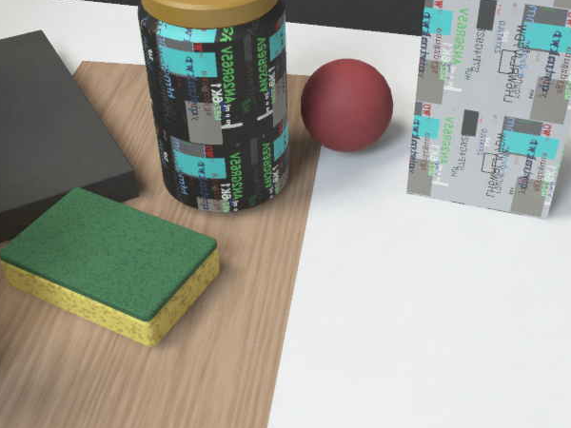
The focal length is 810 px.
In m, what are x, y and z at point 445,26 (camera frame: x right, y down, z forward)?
(0.093, -0.109, 0.464)

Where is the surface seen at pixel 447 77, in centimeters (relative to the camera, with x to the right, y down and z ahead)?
(9.9, -8.3, 48.5)

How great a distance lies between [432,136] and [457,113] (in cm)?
2.5

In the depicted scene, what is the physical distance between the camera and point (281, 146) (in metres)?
0.529

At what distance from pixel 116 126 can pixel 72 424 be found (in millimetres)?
267

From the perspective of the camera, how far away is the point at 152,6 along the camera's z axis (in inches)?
17.94

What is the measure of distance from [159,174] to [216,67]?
5.33 inches

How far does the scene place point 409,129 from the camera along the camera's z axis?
0.611m

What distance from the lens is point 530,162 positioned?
1.653ft

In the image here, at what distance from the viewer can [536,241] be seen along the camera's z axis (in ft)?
1.687

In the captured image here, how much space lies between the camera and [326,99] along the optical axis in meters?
0.547

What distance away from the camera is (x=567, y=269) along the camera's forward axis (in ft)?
1.621

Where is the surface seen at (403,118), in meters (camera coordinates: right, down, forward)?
(0.091, -0.074, 0.623)

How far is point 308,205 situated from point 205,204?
2.75 inches

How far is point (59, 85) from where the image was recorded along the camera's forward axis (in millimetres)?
621

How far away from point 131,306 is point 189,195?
0.111 metres

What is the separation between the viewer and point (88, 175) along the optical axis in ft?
1.759

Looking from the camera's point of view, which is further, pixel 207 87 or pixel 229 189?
pixel 229 189

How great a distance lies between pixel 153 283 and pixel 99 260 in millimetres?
39
